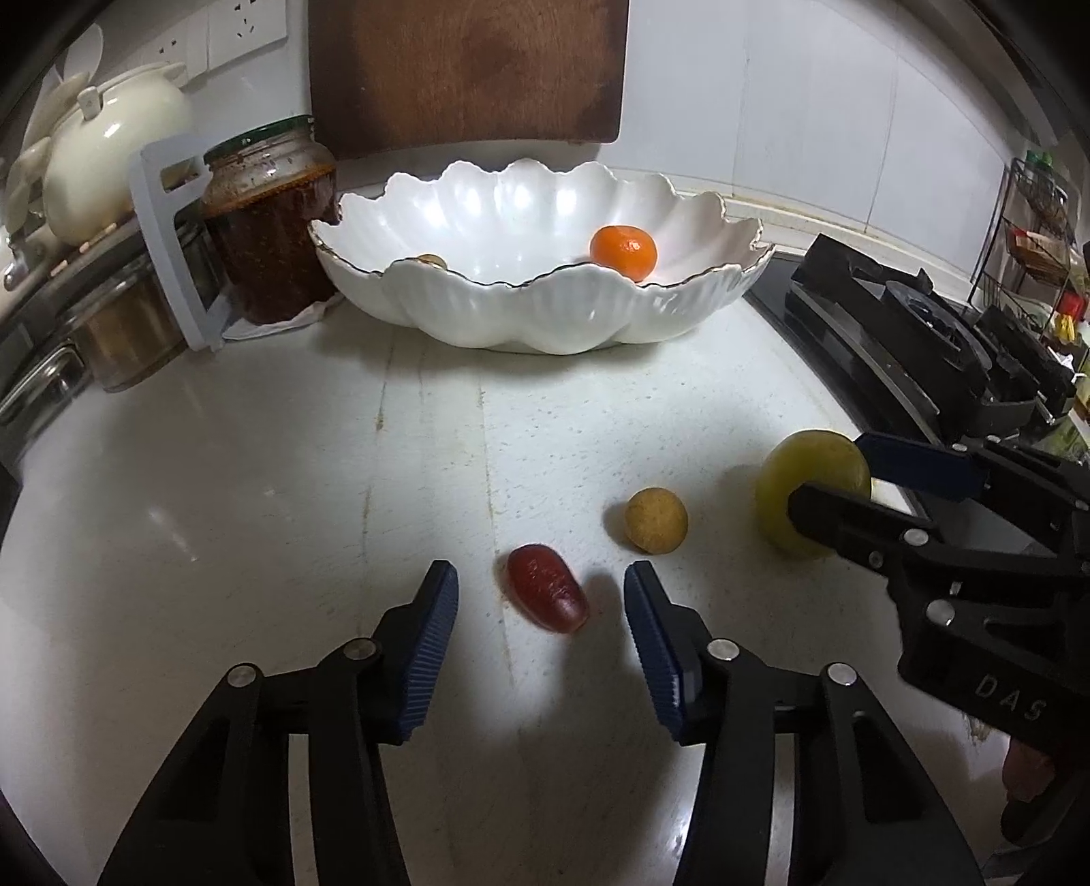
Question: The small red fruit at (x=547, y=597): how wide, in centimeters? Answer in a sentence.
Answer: A grasp on the small red fruit at (x=547, y=597) requires a jaw opening of about 2.0 cm.

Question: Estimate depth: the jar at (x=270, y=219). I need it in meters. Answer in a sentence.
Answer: The estimated depth of the jar at (x=270, y=219) from the camera is 0.190 m.

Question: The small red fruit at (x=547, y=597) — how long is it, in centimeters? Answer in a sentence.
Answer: The true length of the small red fruit at (x=547, y=597), not its pixel size, is 3.2 cm.

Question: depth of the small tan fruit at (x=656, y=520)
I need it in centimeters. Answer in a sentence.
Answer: The small tan fruit at (x=656, y=520) has a depth from the camera of 13.3 cm.

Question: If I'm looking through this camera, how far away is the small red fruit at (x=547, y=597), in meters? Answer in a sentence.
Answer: The z-distance from the camera to the small red fruit at (x=547, y=597) is 0.120 m.

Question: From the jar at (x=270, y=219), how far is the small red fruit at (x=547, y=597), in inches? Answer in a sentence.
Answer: Between the jar at (x=270, y=219) and the small red fruit at (x=547, y=597), the distance is 10.5 in.

